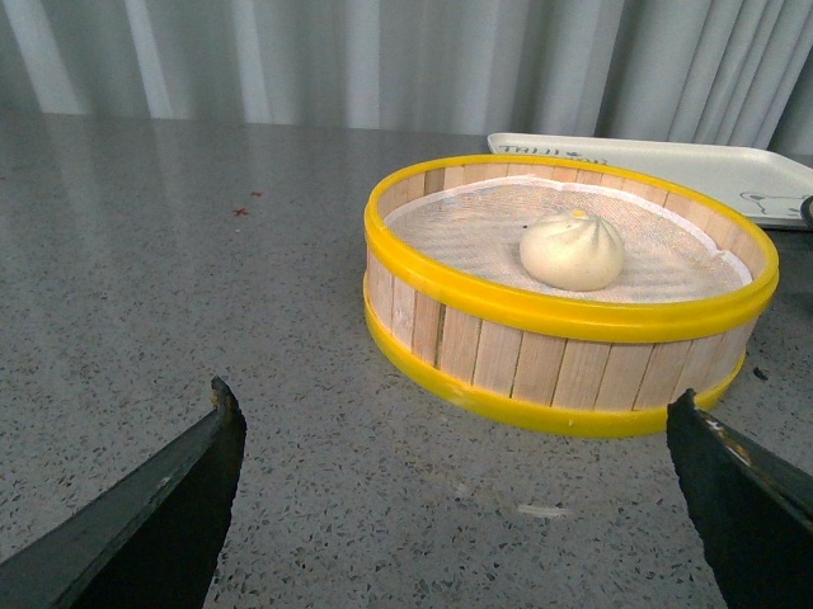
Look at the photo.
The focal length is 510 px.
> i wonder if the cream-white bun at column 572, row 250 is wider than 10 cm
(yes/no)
no
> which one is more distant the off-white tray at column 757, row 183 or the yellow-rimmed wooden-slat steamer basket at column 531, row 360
the off-white tray
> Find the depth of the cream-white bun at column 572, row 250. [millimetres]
269 mm
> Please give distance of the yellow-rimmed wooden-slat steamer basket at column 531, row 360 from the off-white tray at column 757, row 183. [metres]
0.546 m
